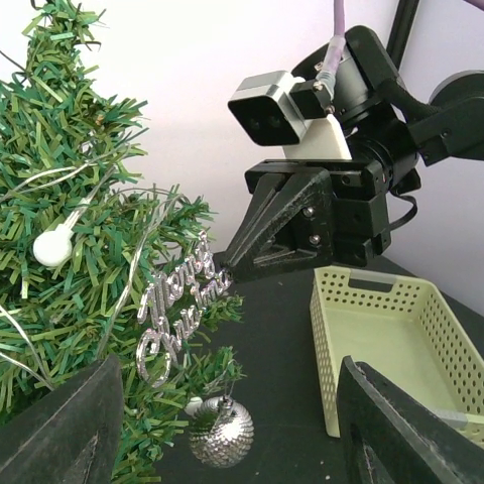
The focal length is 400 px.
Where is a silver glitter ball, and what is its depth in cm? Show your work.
Position in the image: (222, 431)
Opposite edges: (193, 418), (251, 447)
Span in the image = √((251 − 193)² + (447 − 418)²) = 65 px
Real span ≈ 4.6 cm
Depth = focal length × real span / span in the image = 400 × 4.6 / 65 = 28.3 cm
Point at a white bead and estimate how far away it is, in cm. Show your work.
Position in the image: (51, 247)
Opposite edges: (35, 256), (70, 239)
Span in the image = √((70 − 35)² + (256 − 239)²) = 39 px
Real span ≈ 1.5 cm
Depth = focal length × real span / span in the image = 400 × 1.5 / 39 = 15.4 cm
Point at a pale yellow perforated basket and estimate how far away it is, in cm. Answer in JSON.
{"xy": [394, 325], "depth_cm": 69.7}
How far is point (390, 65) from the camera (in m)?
0.289
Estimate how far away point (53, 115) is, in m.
0.177
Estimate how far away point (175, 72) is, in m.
0.651
